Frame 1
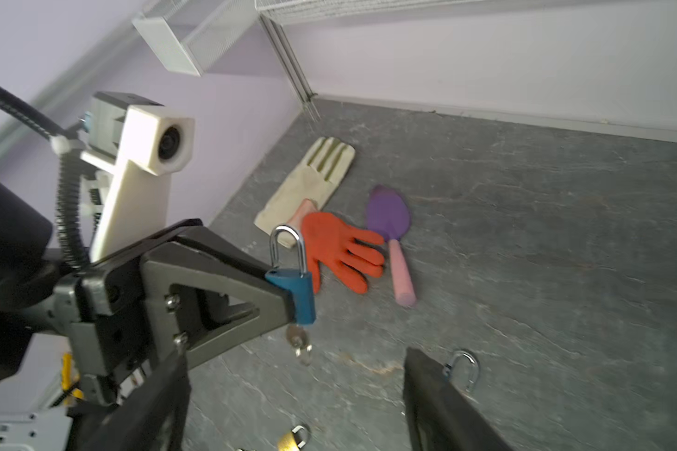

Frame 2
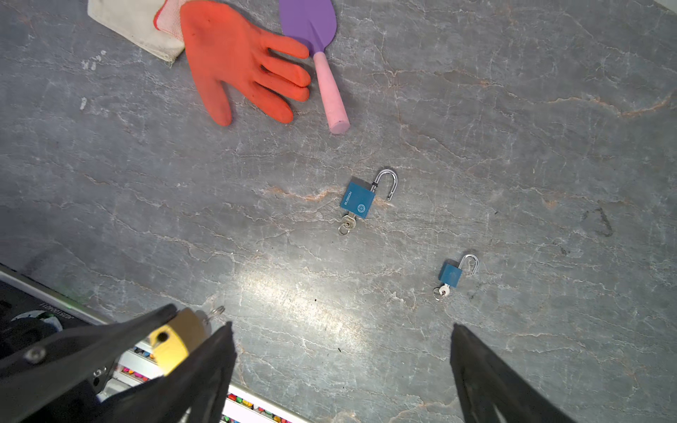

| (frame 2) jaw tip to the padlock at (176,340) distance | 7 cm |
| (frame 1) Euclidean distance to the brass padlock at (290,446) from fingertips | 40 cm |
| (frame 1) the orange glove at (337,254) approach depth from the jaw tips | 35 cm |
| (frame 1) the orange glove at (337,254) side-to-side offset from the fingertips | Right 8 cm |
